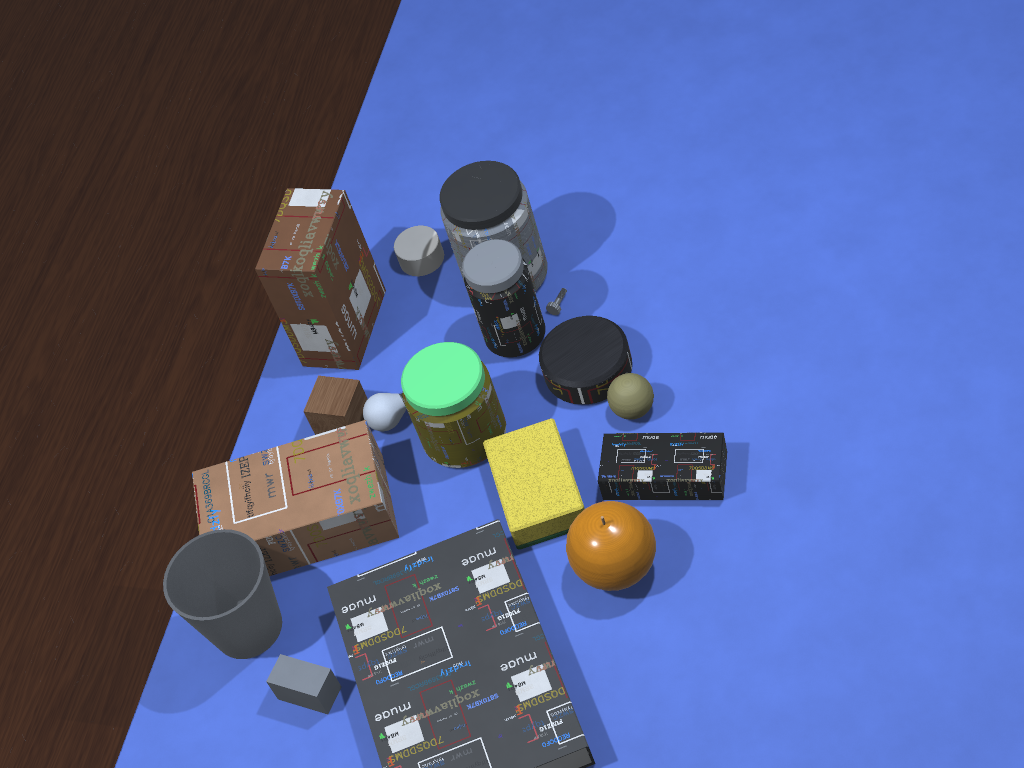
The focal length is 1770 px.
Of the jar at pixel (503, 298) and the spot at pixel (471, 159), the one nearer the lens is the jar at pixel (503, 298).
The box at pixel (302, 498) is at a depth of 158 cm.
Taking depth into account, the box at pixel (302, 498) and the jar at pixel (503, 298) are 26 cm apart.
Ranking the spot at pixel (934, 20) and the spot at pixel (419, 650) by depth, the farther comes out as the spot at pixel (934, 20).
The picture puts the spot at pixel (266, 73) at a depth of 318 cm.
